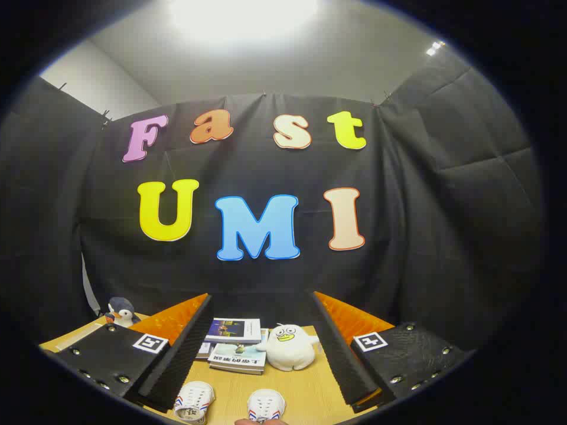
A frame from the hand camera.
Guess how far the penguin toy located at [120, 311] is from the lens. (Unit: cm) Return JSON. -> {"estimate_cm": 40.2}
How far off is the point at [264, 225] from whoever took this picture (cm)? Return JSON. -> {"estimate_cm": 84.8}
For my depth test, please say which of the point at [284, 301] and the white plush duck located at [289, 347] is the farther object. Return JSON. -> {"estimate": "point at [284, 301]"}
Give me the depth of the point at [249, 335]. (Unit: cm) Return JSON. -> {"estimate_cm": 51.8}
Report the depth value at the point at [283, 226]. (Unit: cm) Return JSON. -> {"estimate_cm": 85.3}
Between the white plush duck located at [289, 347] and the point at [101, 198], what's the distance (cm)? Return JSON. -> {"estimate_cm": 129.5}
